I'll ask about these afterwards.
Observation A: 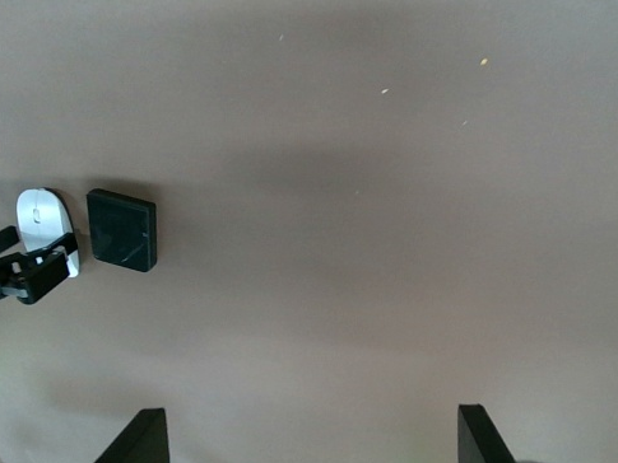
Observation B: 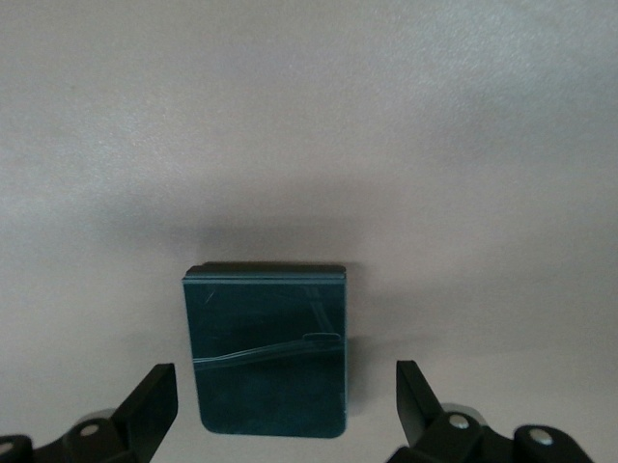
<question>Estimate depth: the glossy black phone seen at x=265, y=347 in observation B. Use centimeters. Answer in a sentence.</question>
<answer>The depth is 15.5 centimetres.</answer>
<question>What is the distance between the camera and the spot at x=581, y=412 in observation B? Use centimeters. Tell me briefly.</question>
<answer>Roughly 17.5 centimetres.</answer>
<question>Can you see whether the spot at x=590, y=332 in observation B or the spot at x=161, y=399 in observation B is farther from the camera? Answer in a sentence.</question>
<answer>The spot at x=590, y=332 in observation B sits farther back.</answer>
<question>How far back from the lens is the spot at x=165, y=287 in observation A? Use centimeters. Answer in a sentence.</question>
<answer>It's roughly 58.7 centimetres from the lens.</answer>
